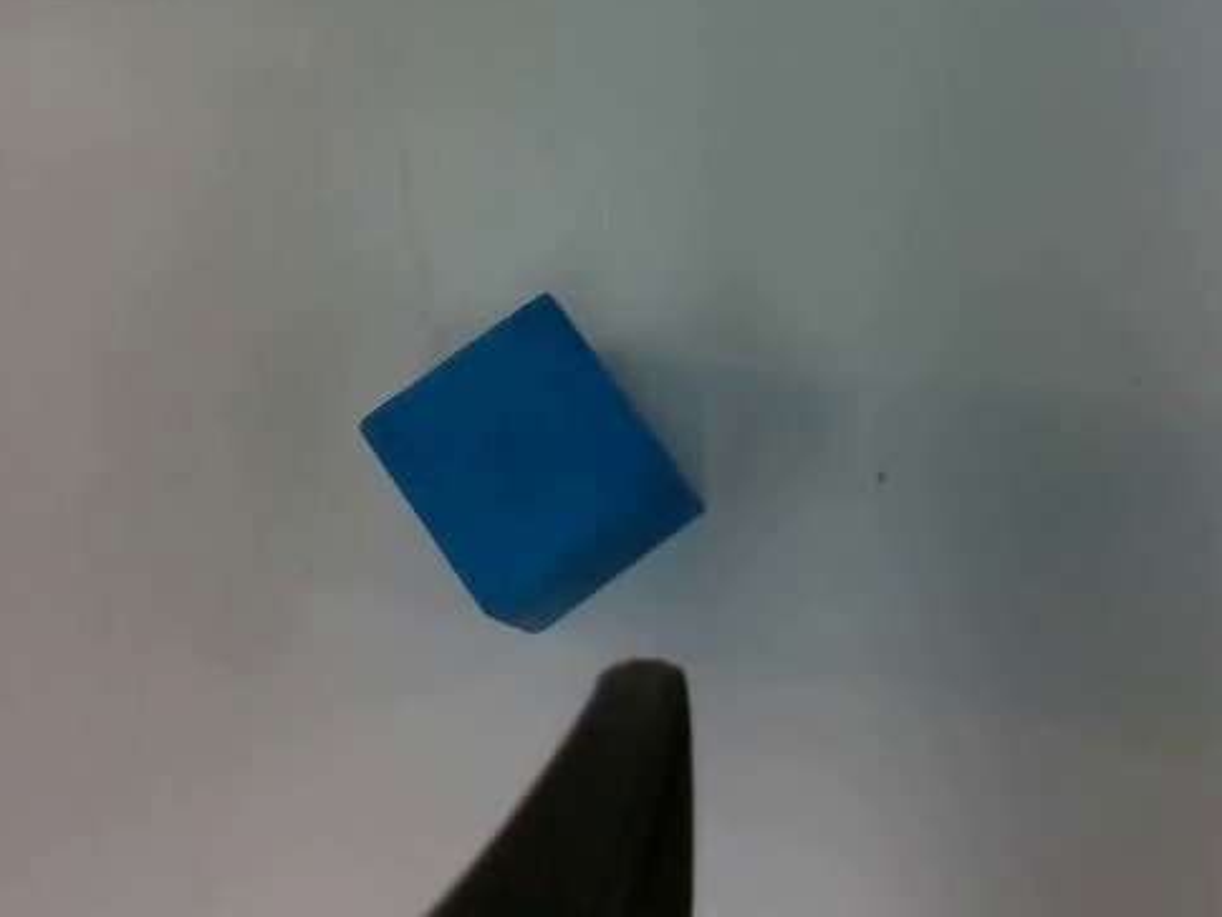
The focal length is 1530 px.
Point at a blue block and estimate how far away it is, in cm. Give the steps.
Pixel: (541, 486)
Endpoints: (434, 537), (627, 399)
Span in pixels = sqrt((627 - 434)^2 + (537 - 399)^2) = 237 px
Real span ≈ 4.8 cm
Distance from the camera = focal length * real span / span in pixels = 1530 * 4.8 / 237 = 31.0 cm
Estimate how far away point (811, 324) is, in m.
0.367
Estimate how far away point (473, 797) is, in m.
0.345
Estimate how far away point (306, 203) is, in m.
0.385
